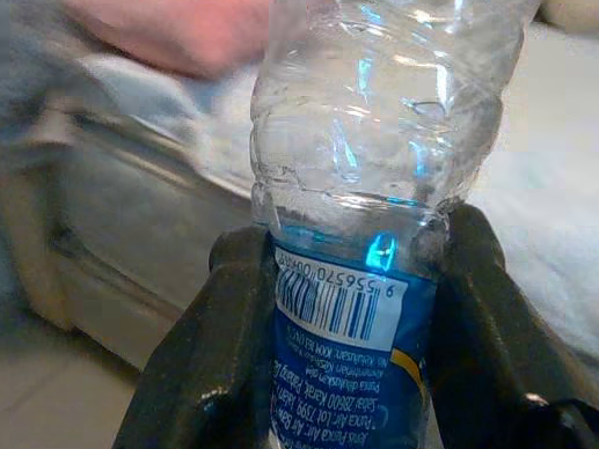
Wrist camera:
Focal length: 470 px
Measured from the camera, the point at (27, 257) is 87.9 centimeters away.
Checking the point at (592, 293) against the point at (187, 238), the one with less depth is the point at (592, 293).
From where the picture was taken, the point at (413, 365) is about 7.5 centimeters away.
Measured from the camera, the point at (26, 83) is 64.5 centimeters away.
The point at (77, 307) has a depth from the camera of 92.7 centimeters.
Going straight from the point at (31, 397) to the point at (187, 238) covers 52.7 centimeters.
